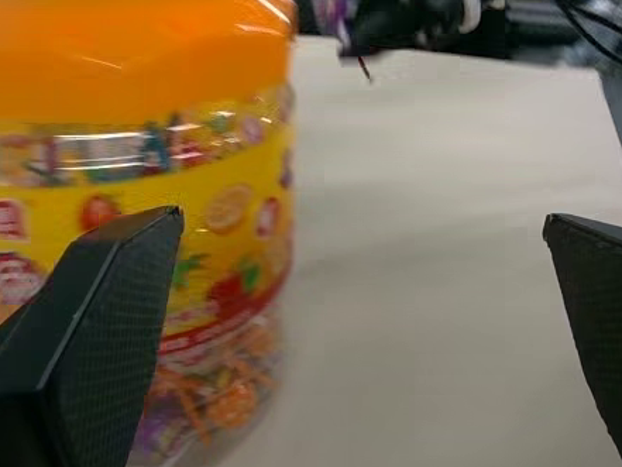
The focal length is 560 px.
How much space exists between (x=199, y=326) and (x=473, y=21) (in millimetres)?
302

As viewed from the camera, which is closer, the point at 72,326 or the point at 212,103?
the point at 72,326

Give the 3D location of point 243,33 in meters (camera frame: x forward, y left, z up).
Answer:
(0.169, 0.021, 0.062)

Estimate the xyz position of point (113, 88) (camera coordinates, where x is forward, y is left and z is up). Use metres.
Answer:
(0.155, 0.055, 0.041)

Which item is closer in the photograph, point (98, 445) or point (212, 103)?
point (98, 445)

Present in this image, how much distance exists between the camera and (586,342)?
0.288 ft

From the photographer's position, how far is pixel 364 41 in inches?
15.96

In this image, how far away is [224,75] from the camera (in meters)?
0.171

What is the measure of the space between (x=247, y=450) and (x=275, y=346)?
0.159 ft

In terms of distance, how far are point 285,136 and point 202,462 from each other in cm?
15.1

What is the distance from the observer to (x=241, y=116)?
185mm

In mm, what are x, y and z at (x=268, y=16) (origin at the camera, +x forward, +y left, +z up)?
(180, 14, 72)

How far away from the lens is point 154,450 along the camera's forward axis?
0.251 metres

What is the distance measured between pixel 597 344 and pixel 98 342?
7.0cm

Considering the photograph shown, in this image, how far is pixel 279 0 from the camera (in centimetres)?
19.6

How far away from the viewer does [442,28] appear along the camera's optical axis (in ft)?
1.294

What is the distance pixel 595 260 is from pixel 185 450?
22.0 cm

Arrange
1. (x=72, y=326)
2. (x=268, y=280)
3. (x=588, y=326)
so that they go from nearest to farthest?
1. (x=72, y=326)
2. (x=588, y=326)
3. (x=268, y=280)

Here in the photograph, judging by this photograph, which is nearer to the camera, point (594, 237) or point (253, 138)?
point (594, 237)

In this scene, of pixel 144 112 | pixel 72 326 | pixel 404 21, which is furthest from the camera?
pixel 404 21

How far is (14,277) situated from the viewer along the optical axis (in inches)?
7.59

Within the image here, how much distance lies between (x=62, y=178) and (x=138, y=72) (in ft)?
0.140

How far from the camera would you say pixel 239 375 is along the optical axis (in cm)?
25.5
